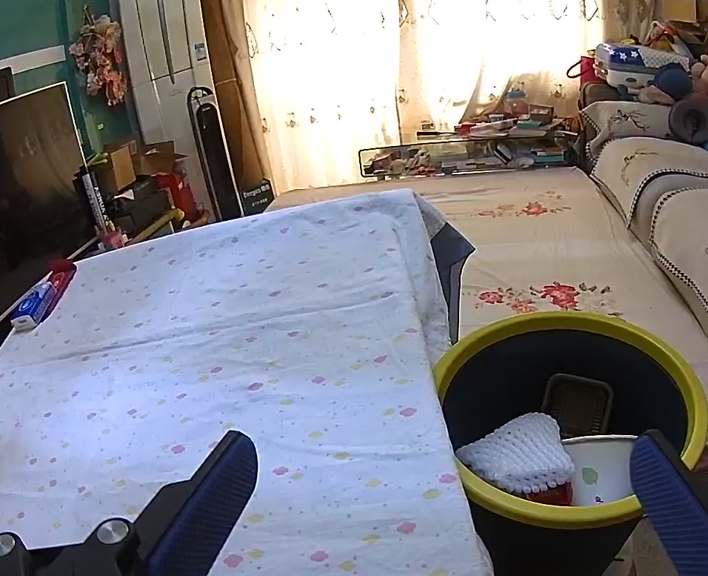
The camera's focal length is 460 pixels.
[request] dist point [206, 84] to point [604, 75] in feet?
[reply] 7.5 feet
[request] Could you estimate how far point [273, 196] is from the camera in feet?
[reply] 9.9 feet
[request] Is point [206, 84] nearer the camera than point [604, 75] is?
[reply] No
